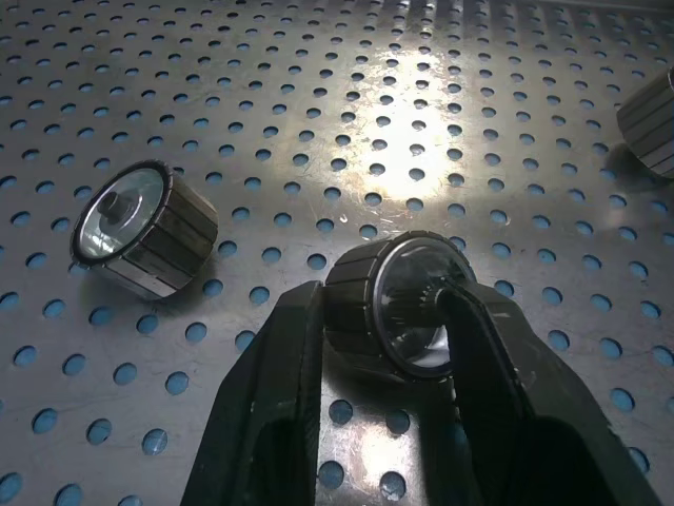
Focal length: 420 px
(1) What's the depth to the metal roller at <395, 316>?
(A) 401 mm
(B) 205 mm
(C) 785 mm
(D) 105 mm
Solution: D
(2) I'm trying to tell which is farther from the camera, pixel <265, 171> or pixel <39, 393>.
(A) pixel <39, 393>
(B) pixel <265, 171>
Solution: B
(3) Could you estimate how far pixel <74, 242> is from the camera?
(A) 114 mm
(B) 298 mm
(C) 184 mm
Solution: A
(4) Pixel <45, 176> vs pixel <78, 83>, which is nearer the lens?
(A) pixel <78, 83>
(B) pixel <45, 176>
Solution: B
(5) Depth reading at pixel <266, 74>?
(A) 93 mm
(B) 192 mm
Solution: B
